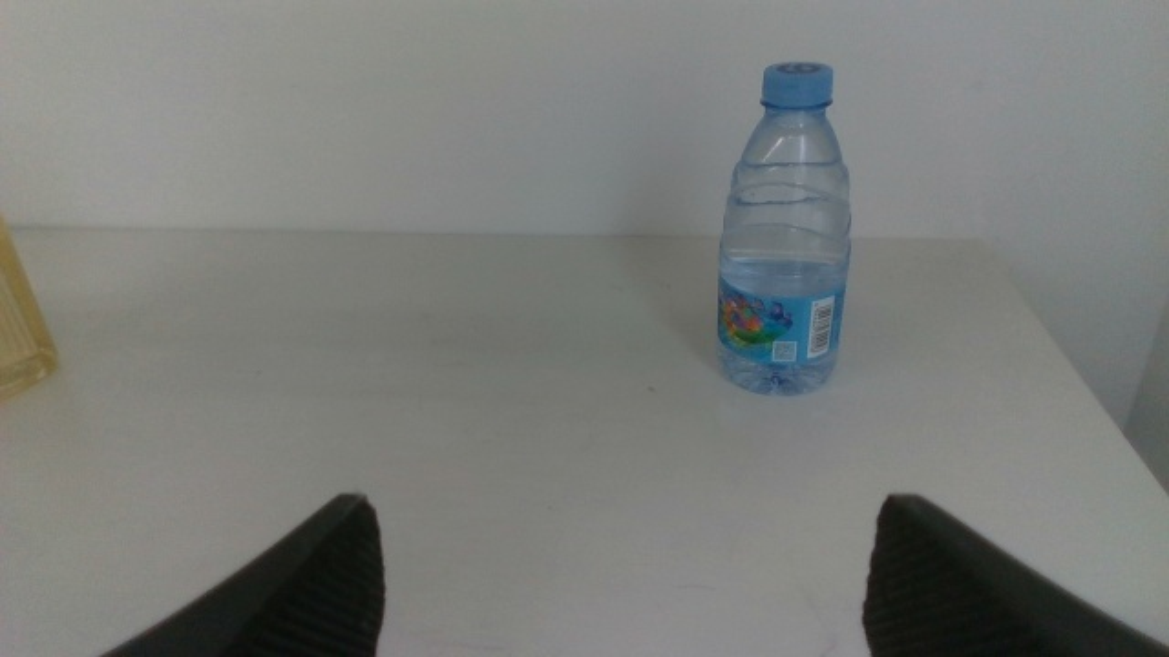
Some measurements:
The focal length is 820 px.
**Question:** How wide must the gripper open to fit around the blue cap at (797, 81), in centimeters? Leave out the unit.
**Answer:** 3.1

